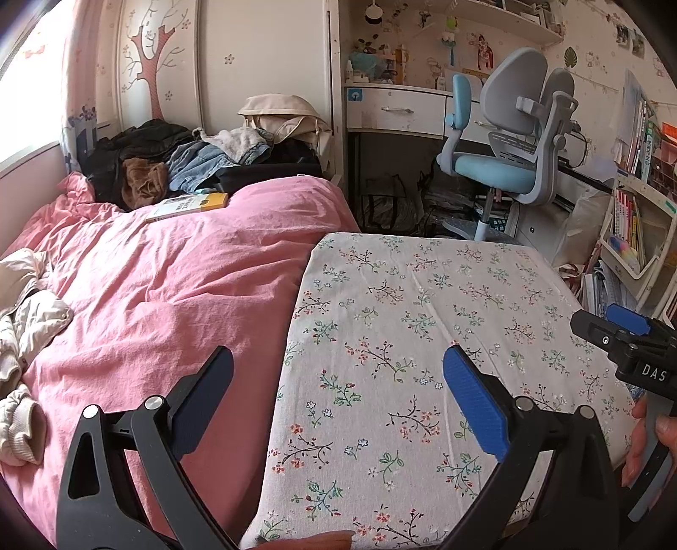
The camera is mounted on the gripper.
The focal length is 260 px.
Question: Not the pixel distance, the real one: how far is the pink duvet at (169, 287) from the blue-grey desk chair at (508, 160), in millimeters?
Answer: 933 mm

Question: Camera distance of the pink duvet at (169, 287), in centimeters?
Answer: 33.3 cm

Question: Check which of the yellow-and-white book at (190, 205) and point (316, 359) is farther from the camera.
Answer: the yellow-and-white book at (190, 205)

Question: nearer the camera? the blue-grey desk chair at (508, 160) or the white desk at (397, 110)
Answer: the blue-grey desk chair

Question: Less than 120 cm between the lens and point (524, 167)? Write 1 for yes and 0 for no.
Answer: 1

